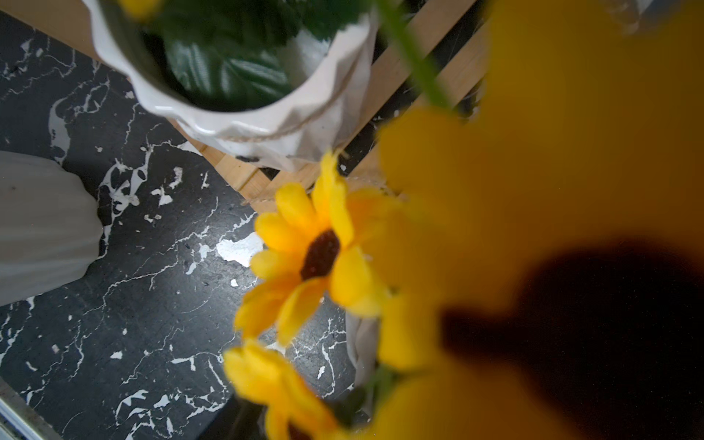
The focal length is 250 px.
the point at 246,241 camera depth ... 177mm.
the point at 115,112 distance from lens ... 169mm.
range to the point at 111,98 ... 168mm.
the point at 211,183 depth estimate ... 173mm.
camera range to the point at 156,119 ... 169mm.
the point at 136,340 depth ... 188mm.
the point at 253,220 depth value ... 175mm.
